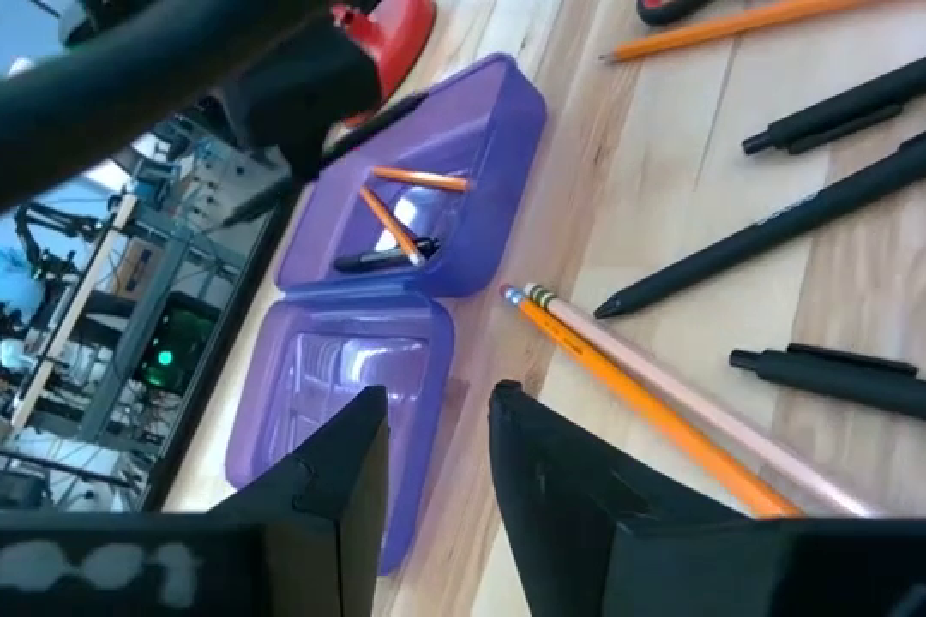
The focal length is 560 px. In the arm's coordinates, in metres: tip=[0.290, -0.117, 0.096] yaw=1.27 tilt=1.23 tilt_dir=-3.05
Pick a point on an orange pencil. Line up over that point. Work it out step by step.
Orange pencil: at (767, 496)
Spot straight below the gripper: (701, 538)
Gap right in the image ≈ 0.023 m
Gap up in the image ≈ 0.004 m
Image right, in the arm's axes = (cos(yaw), sin(yaw)) = (cos(1.27), sin(1.27)) = (0.296, 0.955)
Image up, in the arm's axes = (-sin(yaw), cos(yaw)) = (-0.955, 0.296)
Move = gap right · image right + gap up · image up = 0.023 · (0.296, 0.955) + 0.004 · (-0.955, 0.296) = (0.003, 0.023) m
Goal = tip + move = (0.290, -0.117) + (0.003, 0.023) = (0.293, -0.094) m
Distance to move = √(0.003² + 0.023²) = 0.023 m
Lined up before the move (within 0.02 m)? 0.023 ≥ 0.02, so no
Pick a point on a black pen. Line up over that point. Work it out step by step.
Black pen: at (877, 383)
Spot straight below the gripper: (701, 538)
Gap right in the image ≈ 0.059 m
Gap up in the image ≈ 0.022 m
Image right, in the arm's axes = (cos(yaw), sin(yaw)) = (cos(1.27), sin(1.27)) = (0.296, 0.955)
Image up, in the arm's axes = (-sin(yaw), cos(yaw)) = (-0.955, 0.296)
Move = gap right · image right + gap up · image up = 0.059 · (0.296, 0.955) + 0.022 · (-0.955, 0.296) = (-0.004, 0.063) m
Goal = tip + move = (0.290, -0.117) + (-0.004, 0.063) = (0.286, -0.054) m
Distance to move = √((-0.004)² + 0.063²) = 0.063 m
Lined up before the move (within 0.02 m)? 0.063 ≥ 0.02, so no
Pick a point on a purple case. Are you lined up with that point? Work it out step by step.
Purple case: at (355, 333)
Spot straight below the gripper: (701, 538)
Gap right in the image ≈ -0.157 m
Gap up in the image ≈ 0.165 m
Image right, in the arm's axes = (cos(yaw), sin(yaw)) = (cos(1.27), sin(1.27)) = (0.296, 0.955)
Image up, in the arm's axes = (-sin(yaw), cos(yaw)) = (-0.955, 0.296)
Move = gap right · image right + gap up · image up = -0.157 · (0.296, 0.955) + 0.165 · (-0.955, 0.296) = (-0.204, -0.101) m
Goal = tip + move = (0.290, -0.117) + (-0.204, -0.101) = (0.086, -0.218) m
Distance to move = √((-0.204)² + (-0.101)²) = 0.228 m
Lined up (within 0.02 m)? 0.228 ≥ 0.02, so no
